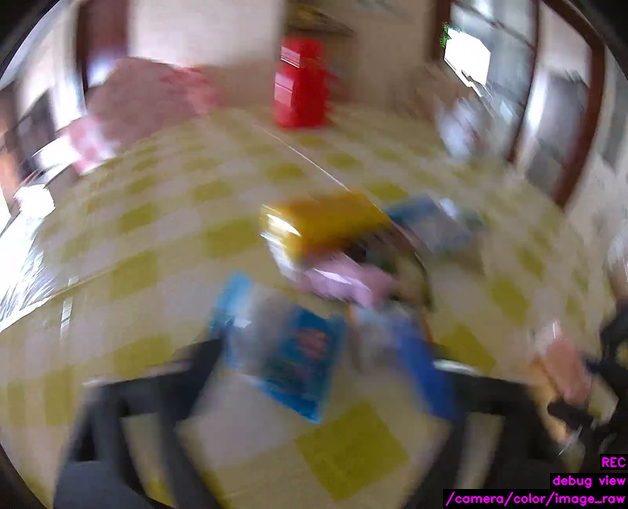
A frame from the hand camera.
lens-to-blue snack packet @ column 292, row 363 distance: 11.9 cm
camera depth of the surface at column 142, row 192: 30.5 cm
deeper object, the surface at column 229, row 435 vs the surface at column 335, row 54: the surface at column 335, row 54
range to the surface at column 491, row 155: 58.6 cm
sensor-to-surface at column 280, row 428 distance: 12.1 cm
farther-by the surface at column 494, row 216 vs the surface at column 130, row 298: 13.3 cm
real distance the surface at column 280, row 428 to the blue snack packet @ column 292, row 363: 5.0 cm
